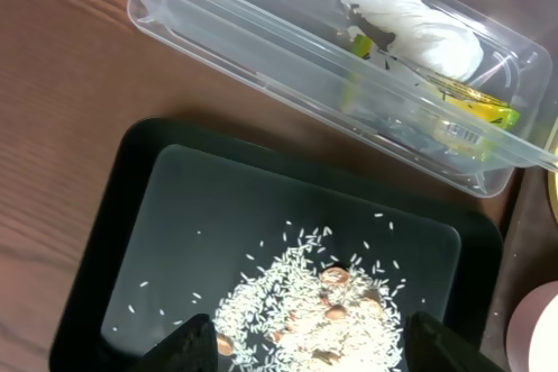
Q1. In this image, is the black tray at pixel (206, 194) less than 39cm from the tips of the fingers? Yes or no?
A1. yes

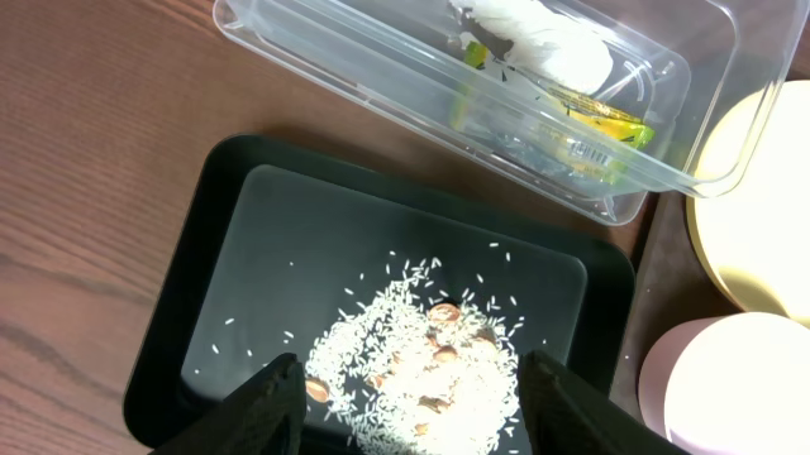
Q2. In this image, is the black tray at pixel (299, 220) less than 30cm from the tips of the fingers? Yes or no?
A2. yes

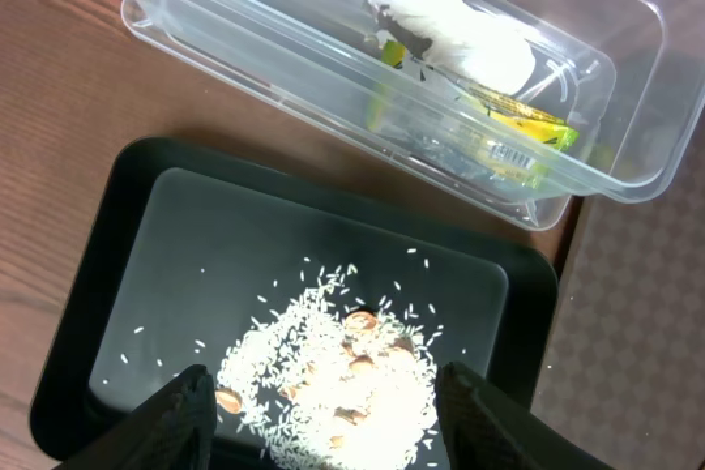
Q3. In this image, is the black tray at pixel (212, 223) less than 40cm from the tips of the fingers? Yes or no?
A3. yes

